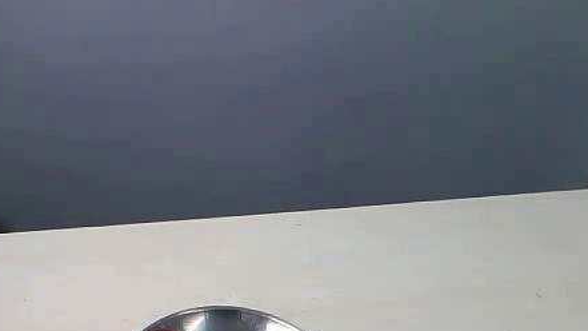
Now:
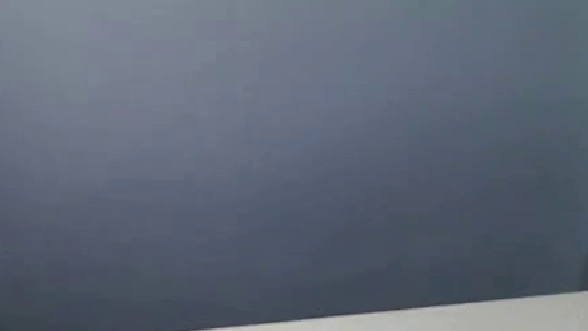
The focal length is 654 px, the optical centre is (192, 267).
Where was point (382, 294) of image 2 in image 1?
[391, 183]
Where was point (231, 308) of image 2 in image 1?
[232, 195]
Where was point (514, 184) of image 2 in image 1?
[546, 67]
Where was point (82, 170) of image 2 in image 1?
[73, 33]
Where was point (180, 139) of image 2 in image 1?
[185, 1]
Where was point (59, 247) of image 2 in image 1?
[48, 121]
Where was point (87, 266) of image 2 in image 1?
[79, 143]
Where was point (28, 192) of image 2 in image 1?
[13, 57]
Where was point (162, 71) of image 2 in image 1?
out of view
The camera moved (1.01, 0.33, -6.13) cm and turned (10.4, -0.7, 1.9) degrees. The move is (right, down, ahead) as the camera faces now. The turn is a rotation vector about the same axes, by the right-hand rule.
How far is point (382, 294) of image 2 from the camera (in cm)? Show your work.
Same point in image 1: (391, 183)
Lens distortion: small
Corrected for the turn = (391, 183) rotated by (-10.4, 0.7, -1.9) degrees = (397, 295)
Shift in x = 397 - 382 = 15 px
Pixels from centre = 397 - 192 = 205 px
Depth = (focal length * move right - pixels from centre * move ahead) / shift = (654 * 1.01 - 205 * (-6.13)) / 15 = (660.54 - (-1256.65)) / 15 = 1917.19 / 15 = 127.8 cm
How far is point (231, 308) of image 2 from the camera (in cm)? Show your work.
Same point in image 1: (232, 195)
Lens distortion: small
Corrected for the turn = (232, 195) rotated by (-10.4, 0.7, -1.9) degrees = (239, 313)
Shift in x = 239 - 231 = 8 px, too small to triangulate
Depth ≈ 120.2 cm
